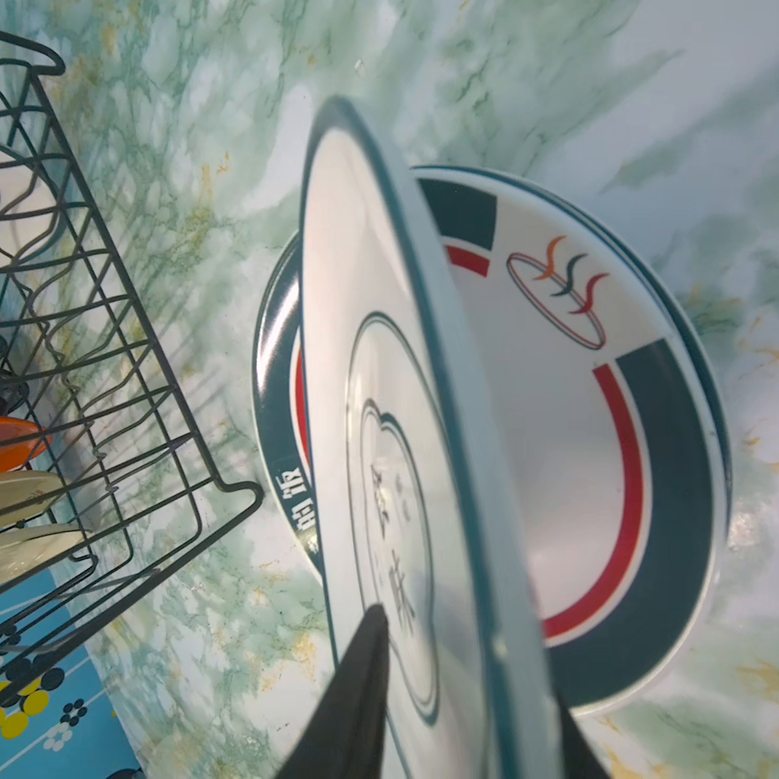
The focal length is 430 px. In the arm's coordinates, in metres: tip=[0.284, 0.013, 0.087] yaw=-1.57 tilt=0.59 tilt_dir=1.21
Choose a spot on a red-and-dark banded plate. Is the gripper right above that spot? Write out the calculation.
Red-and-dark banded plate: pixel (620, 439)
Where the gripper would land: (547, 473)
Gap right in the image ≈ 0.026 m
Gap up in the image ≈ 0.026 m
Image right, in the arm's axes = (cos(yaw), sin(yaw)) = (cos(-1.57), sin(-1.57)) = (0.001, -1.000)
Image up, in the arm's axes = (-sin(yaw), cos(yaw)) = (1.000, 0.001)
Move = gap right * image right + gap up * image up = 0.026 * (0.001, -1.000) + 0.026 * (1.000, 0.001) = (0.026, -0.026) m
New position = tip + move = (0.284, 0.013) + (0.026, -0.026) = (0.310, -0.013) m
Length of the move = sqrt(0.026^2 + (-0.026)^2) = 0.037 m
Lined up (within 0.02 m)? 0.037 >= 0.02, so no
